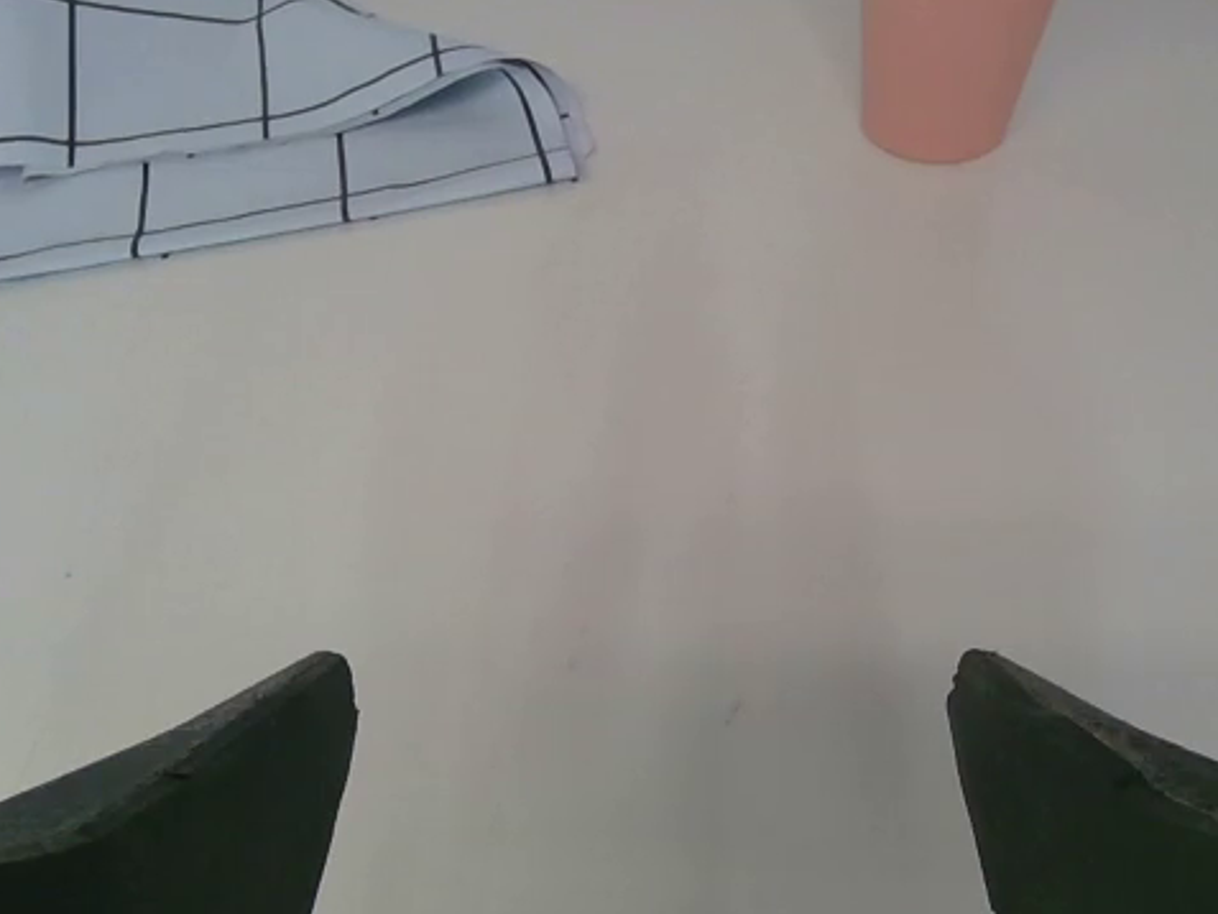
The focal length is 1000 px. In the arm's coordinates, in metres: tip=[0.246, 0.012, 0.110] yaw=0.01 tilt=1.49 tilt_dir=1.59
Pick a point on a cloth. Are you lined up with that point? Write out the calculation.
Cloth: pixel (54, 108)
Where the gripper would land if lowered vertically: (681, 880)
Error right in the picture ≈ -0.270 m
Error up in the picture ≈ 0.338 m
Picture right, in the arm's axes = (cos(yaw), sin(yaw)) = (cos(0.01), sin(0.01)) = (1.000, 0.010)
Picture up, in the arm's axes = (-sin(yaw), cos(yaw)) = (-0.010, 1.000)
Move = error right * picture right + error up * picture up = -0.270 * (1.000, 0.010) + 0.338 * (-0.010, 1.000) = (-0.273, 0.335) m
Goal = tip + move = (0.246, 0.012) + (-0.273, 0.335) = (-0.027, 0.347) m
Distance to move = sqrt((-0.273)^2 + 0.335^2) = 0.432 m
Lined up (within 0.02 m)? 0.432 >= 0.02, so no
